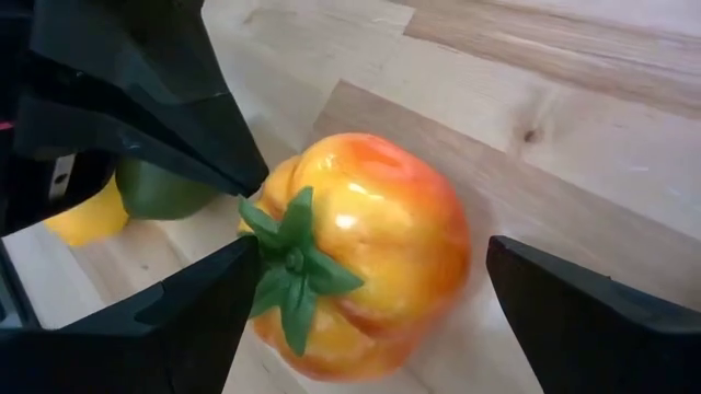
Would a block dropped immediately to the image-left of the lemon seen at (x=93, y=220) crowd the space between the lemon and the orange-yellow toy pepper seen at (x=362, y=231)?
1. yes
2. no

2

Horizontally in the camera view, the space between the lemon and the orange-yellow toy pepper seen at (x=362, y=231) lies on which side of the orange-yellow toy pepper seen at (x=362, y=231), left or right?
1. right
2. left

2

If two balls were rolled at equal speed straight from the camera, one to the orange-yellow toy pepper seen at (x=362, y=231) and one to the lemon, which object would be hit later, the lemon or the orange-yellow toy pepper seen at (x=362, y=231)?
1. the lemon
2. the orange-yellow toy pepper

1

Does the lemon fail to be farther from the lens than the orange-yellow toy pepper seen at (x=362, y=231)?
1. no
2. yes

1

